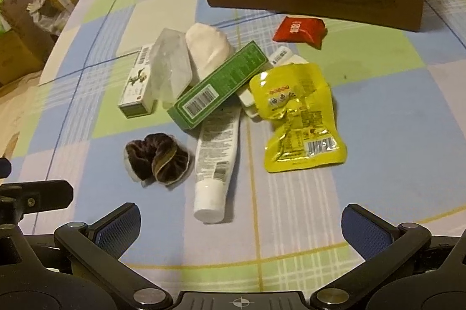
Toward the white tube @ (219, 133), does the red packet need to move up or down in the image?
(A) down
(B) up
A
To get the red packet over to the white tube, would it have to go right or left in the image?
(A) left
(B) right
A
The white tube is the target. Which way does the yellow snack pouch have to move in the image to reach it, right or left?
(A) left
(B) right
A
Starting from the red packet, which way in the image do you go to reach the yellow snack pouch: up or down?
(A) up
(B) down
B
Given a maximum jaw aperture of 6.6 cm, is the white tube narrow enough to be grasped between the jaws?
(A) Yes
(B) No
A
